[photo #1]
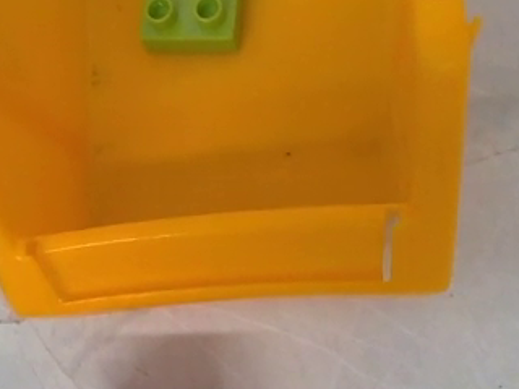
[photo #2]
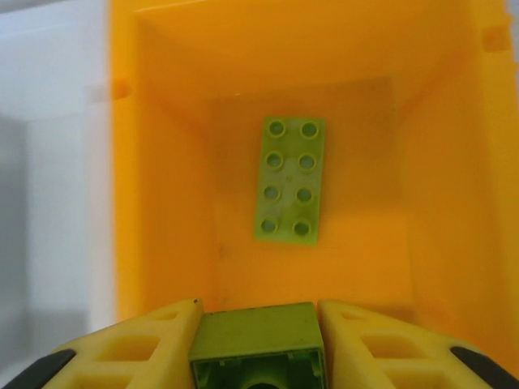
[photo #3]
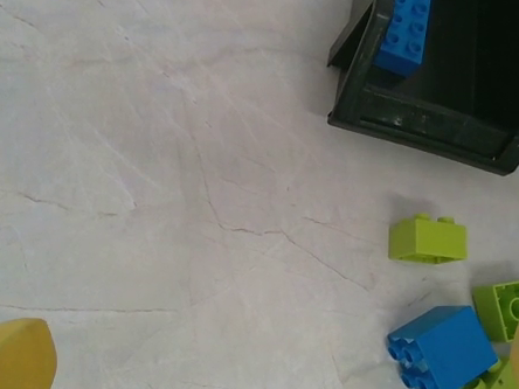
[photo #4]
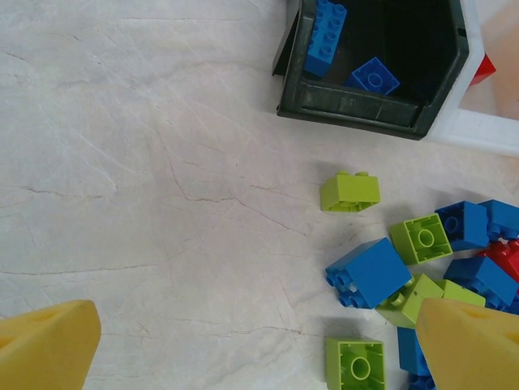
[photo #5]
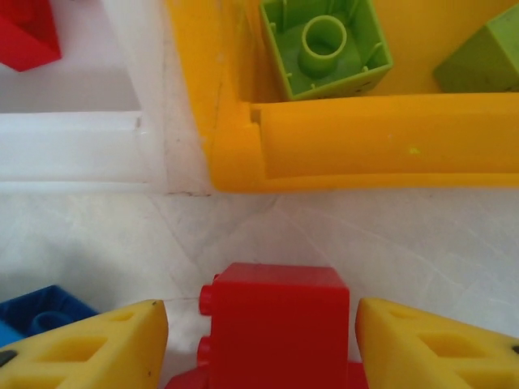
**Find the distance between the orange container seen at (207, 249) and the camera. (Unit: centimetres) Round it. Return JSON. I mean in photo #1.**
{"value_cm": 16}

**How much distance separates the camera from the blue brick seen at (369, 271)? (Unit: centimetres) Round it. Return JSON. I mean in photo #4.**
{"value_cm": 21}

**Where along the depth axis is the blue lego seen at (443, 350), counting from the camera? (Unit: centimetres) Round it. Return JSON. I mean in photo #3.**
{"value_cm": 23}

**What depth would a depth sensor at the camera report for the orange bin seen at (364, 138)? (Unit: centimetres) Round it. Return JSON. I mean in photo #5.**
{"value_cm": 8}

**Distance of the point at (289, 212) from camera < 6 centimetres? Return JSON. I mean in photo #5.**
{"value": false}

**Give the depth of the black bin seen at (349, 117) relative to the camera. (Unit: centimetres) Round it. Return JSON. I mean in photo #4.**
{"value_cm": 24}

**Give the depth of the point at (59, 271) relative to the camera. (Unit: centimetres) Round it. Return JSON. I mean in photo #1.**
{"value_cm": 17}

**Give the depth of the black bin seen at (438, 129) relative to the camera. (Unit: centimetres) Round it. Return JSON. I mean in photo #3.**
{"value_cm": 26}

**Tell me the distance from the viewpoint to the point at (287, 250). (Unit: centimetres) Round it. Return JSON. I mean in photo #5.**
{"value_cm": 12}

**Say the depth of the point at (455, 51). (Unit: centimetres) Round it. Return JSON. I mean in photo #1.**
{"value_cm": 13}

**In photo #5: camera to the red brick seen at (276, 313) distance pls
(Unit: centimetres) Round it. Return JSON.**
{"value_cm": 9}

